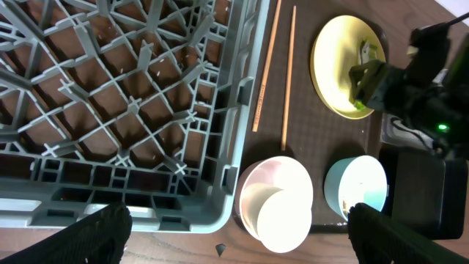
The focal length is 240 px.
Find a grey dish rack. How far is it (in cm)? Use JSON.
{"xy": [59, 183], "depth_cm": 25.4}
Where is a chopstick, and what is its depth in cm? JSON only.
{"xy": [294, 17], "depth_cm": 39.0}
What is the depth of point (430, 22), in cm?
56.0
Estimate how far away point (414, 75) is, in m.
0.323
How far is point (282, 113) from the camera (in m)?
0.386
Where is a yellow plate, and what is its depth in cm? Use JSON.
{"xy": [346, 30], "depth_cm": 42.7}
